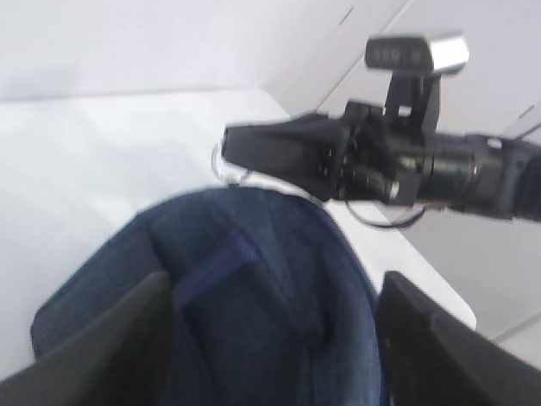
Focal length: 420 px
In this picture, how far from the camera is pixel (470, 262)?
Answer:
~109.8 centimeters.
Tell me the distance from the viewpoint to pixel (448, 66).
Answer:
~24.2 centimeters.
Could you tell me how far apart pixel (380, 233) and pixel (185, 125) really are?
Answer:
~38.6 centimeters.
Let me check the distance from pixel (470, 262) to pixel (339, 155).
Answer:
~98.7 centimeters.
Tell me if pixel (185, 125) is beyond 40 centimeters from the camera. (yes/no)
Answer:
Yes.
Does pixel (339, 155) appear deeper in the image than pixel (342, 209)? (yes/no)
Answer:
No.
